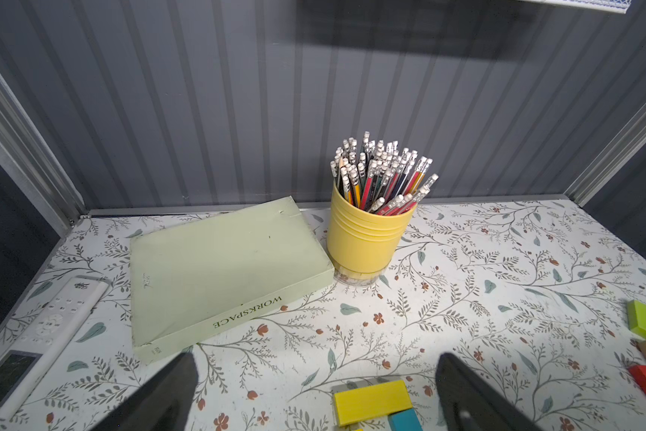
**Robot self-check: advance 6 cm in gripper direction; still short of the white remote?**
yes

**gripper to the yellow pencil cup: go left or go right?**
right

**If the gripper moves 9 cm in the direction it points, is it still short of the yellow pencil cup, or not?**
yes

